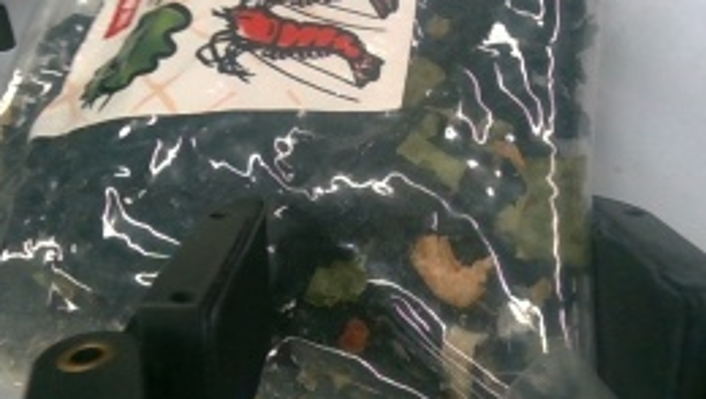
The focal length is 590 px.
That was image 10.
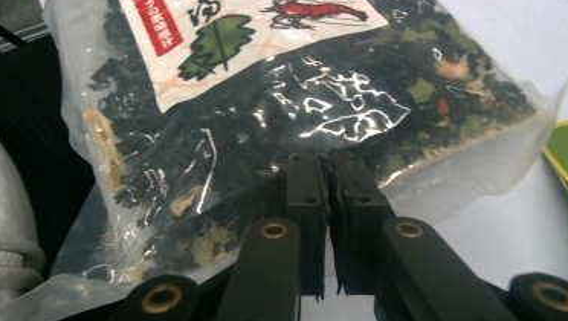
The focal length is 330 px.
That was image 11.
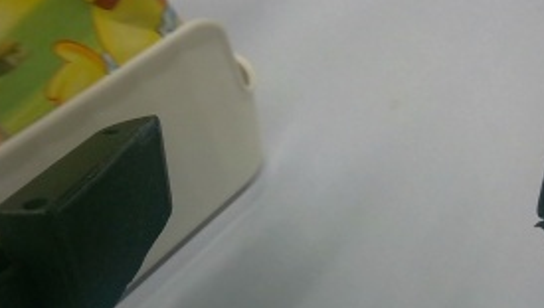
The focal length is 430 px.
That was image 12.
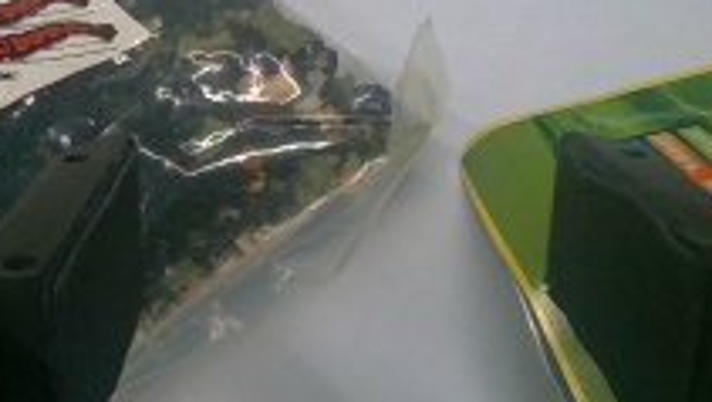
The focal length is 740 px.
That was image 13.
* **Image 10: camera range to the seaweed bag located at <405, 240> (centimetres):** 8.5
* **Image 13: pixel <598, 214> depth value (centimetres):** 9.0
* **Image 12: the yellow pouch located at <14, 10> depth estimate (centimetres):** 12.6
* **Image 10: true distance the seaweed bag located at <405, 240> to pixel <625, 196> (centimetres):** 5.1
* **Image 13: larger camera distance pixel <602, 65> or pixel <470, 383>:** pixel <602, 65>
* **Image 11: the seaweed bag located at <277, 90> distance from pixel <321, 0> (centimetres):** 5.3
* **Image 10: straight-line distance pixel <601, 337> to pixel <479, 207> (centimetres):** 2.5
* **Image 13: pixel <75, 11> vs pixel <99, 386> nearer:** pixel <99, 386>
